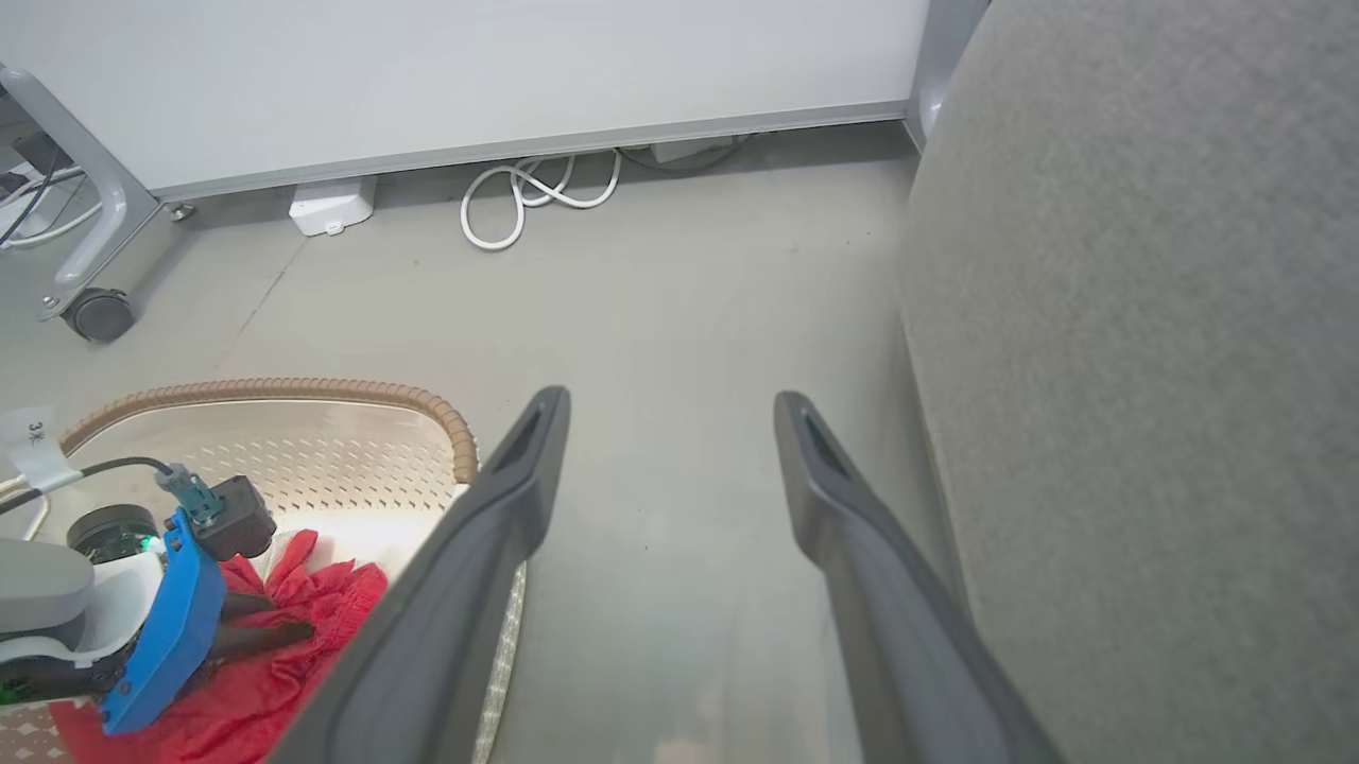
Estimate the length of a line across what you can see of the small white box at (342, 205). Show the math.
True size ≈ 10.3 cm
Edges: (289, 211), (373, 203)
Size in the image = sqrt((373 - 289)^2 + (211 - 203)^2) = 84 px
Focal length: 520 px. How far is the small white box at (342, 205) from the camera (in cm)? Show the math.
Depth = focal length * true size / size in the image = 520 * 10.3 / 84 = 63.8 cm
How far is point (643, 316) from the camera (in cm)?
50.8
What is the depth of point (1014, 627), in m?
0.175
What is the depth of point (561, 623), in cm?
35.7
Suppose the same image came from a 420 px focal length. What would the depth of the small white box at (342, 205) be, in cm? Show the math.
Depth = focal length * true size / size in the image = 420 * 10.3 / 84 = 51.5 cm
